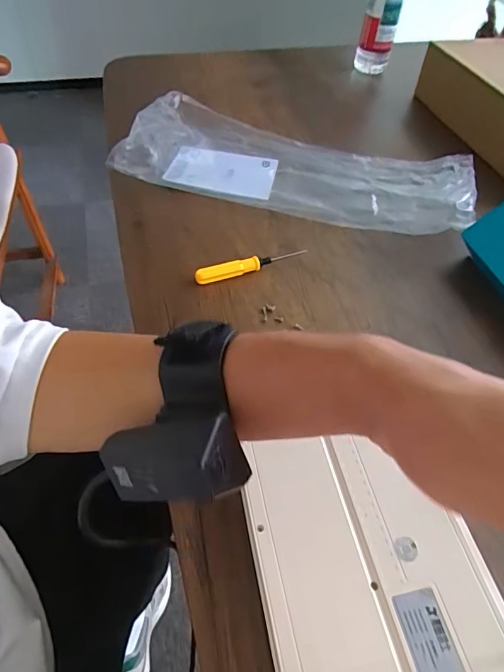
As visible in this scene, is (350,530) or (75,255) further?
(75,255)

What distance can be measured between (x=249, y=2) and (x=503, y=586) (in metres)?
0.82

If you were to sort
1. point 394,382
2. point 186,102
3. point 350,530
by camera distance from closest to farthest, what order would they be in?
point 394,382 < point 350,530 < point 186,102

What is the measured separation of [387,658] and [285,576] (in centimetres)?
6.7

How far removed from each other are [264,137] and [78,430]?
1.833 feet

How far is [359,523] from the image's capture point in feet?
0.90

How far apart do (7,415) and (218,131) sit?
53.8cm

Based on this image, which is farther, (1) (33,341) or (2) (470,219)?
(2) (470,219)

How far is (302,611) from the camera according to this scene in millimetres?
256

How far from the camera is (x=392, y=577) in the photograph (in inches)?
10.16

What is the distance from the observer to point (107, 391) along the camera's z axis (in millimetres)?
227

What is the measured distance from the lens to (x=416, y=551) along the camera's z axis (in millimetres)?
265

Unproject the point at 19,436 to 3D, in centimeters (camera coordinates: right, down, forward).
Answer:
(-14.1, 6.1, 26.3)

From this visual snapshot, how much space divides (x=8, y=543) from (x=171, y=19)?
72.9 cm

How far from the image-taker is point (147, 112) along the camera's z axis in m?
0.60

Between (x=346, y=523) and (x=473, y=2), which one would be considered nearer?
(x=346, y=523)

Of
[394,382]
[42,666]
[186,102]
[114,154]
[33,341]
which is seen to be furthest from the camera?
[186,102]

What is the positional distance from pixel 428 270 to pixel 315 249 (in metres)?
0.13

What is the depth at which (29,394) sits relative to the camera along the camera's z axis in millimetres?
245

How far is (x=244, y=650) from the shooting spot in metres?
0.26

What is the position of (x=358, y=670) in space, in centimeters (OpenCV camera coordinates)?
(5.8, 18.1, 23.5)

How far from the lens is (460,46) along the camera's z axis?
75.6 cm

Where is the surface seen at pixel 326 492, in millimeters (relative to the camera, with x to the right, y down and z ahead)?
(48, 102, 281)
